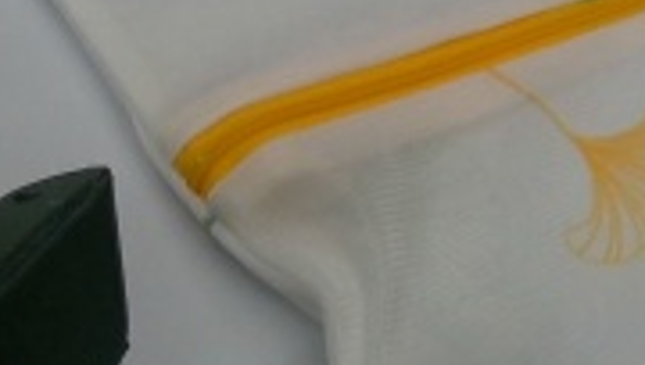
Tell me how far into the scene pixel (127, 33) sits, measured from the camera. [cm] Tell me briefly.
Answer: It's about 18.6 cm away.
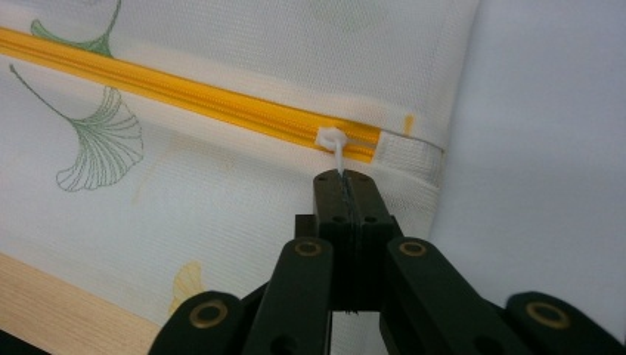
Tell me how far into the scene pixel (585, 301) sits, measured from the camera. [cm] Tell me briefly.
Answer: It's about 10.1 cm away.
